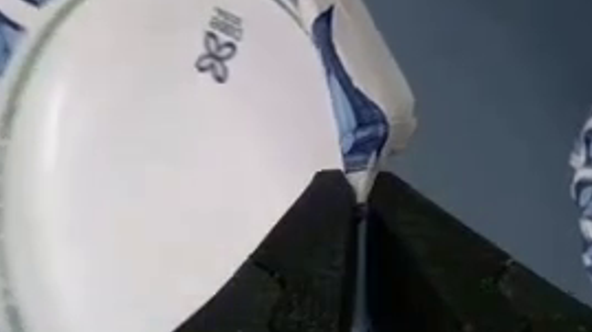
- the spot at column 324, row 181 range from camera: 4.0 inches
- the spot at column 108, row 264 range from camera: 7.4 inches
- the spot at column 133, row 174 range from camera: 7.2 inches
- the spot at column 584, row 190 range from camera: 14.3 inches
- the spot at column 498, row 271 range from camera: 2.9 inches
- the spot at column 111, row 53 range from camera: 7.1 inches
